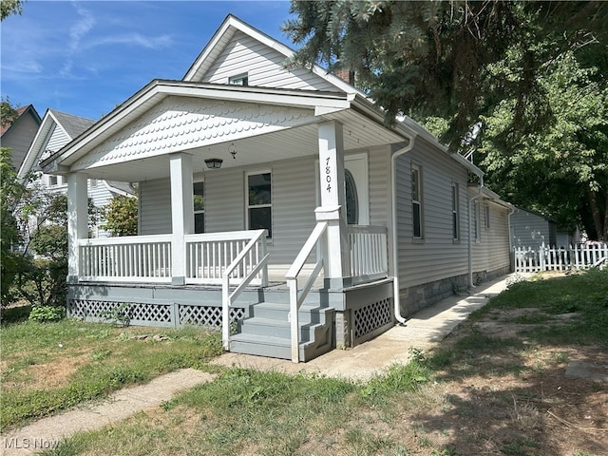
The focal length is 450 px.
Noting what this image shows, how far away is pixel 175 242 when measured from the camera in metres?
7.91

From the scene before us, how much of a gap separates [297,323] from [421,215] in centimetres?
508

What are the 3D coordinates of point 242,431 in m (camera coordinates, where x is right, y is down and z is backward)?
(-0.49, 1.62, -3.54)

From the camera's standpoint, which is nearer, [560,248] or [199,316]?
[199,316]

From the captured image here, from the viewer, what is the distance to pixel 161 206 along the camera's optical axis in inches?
448

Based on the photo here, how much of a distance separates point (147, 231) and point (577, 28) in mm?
10104

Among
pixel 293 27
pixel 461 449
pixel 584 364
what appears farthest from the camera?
pixel 584 364

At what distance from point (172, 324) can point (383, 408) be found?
198 inches

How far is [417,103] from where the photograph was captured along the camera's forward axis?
205 inches

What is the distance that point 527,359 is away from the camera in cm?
521

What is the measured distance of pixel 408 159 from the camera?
29.5 ft

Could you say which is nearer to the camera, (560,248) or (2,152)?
(2,152)

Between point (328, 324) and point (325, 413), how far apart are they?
7.71ft

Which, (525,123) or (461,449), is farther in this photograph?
(525,123)

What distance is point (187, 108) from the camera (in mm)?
7730

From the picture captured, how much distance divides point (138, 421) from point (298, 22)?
3.63m

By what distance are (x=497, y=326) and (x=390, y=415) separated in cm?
434

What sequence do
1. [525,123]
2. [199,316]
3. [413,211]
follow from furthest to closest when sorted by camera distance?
[413,211] → [199,316] → [525,123]

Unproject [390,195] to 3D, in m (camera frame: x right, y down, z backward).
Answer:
(1.56, -0.59, -7.99)

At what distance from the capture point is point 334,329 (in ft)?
20.5

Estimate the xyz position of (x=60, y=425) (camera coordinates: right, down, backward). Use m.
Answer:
(-2.14, 1.73, -3.92)

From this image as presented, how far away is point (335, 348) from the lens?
623cm

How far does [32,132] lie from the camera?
25.7 m
